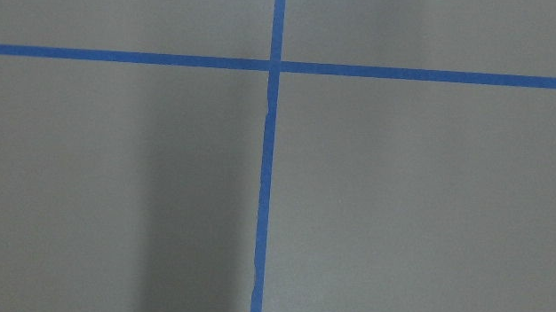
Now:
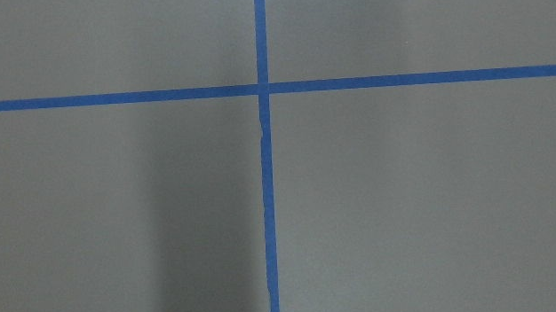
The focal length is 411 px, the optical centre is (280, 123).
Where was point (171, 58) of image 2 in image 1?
[186, 23]
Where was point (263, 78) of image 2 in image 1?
[276, 55]
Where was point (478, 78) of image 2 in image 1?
[490, 82]
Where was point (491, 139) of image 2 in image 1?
[495, 145]
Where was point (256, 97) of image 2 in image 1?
[266, 73]
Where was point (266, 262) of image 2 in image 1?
[256, 239]
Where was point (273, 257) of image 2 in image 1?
[263, 234]
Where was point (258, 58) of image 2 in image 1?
[273, 35]
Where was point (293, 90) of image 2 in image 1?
[304, 71]
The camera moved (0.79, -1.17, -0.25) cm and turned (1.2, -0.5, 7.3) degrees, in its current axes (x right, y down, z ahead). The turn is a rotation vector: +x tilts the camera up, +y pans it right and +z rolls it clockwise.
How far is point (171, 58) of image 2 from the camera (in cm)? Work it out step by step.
In image 1: (186, 23)
Lens distortion: small
Without the rotation = (186, 23) rotated by (-1.2, 0.5, -7.3) degrees = (179, 45)
Parallax in y = 45 - 58 = -13 px
Pixels from centre = 45 - 123 = -78 px
Depth = (focal length · move down - pixels from centre · move ahead) / parallax = (411 · (-1.17) - (-78) · (-0.25)) / (-13) = (-480.87 - 19.5) / (-13) = -500.37 / (-13) = 38.5 cm
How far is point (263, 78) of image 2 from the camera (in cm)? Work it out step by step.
In image 1: (276, 55)
Lens distortion: small
Without the rotation = (276, 55) rotated by (-1.2, 0.5, -7.3) degrees = (272, 65)
Parallax in y = 65 - 78 = -13 px
Pixels from centre = 65 - 123 = -58 px
Depth = (focal length · move down - pixels from centre · move ahead) / parallax = (411 · (-1.17) - (-58) · (-0.25)) / (-13) = (-480.87 - 14.5) / (-13) = -495.37 / (-13) = 38.1 cm
